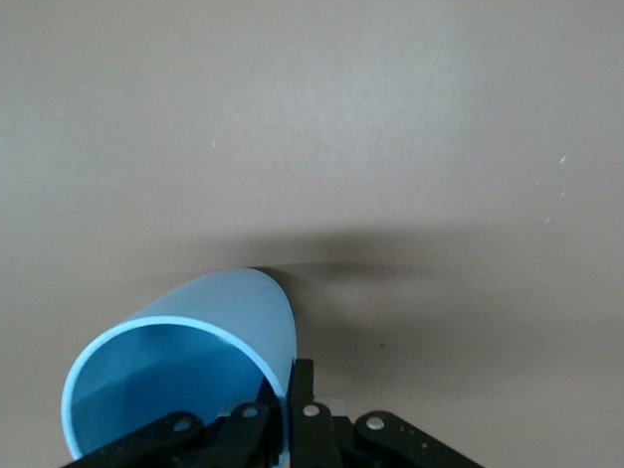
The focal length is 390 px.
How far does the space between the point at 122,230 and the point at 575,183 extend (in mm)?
266

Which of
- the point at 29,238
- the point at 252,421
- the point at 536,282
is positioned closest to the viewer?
the point at 252,421

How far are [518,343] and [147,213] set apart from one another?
23.7cm

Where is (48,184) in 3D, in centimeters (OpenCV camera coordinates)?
(-16.3, -3.1, 23.7)

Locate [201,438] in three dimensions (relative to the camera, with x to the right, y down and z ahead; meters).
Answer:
(-0.032, 0.059, 0.109)

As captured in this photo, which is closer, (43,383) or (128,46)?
(128,46)

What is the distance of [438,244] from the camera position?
0.22 meters

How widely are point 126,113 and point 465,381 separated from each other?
260 millimetres

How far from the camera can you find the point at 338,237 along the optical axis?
0.23m

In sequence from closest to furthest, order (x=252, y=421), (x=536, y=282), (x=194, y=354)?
(x=252, y=421), (x=194, y=354), (x=536, y=282)

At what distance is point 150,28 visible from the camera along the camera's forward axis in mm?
216

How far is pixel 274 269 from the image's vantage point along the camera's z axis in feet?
0.77

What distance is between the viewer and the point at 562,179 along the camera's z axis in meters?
0.21

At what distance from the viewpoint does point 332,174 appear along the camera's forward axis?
0.22 metres

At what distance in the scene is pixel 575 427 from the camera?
23.5 cm

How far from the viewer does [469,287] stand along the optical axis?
226 mm

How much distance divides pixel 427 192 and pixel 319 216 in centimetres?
6.3

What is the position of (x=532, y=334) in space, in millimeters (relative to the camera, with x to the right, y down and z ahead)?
(132, 60, 228)

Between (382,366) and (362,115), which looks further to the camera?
(382,366)

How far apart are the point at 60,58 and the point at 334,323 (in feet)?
0.74

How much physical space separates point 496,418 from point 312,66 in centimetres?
24.0

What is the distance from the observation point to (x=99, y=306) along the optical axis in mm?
248

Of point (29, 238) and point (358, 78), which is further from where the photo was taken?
point (29, 238)
